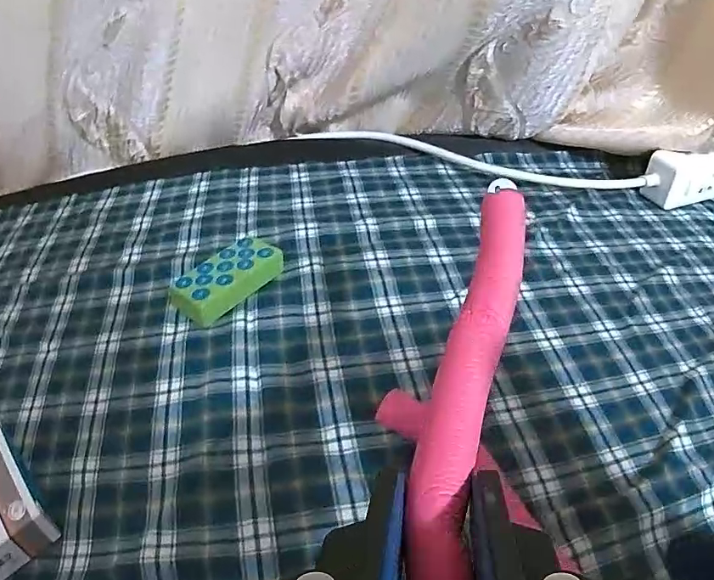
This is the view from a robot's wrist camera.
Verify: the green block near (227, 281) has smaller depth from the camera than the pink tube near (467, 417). no
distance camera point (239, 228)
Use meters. 0.335 meters
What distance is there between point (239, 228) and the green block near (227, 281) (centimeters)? 7.5 centimeters
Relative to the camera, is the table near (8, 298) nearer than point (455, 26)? yes
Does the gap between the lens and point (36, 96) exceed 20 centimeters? yes
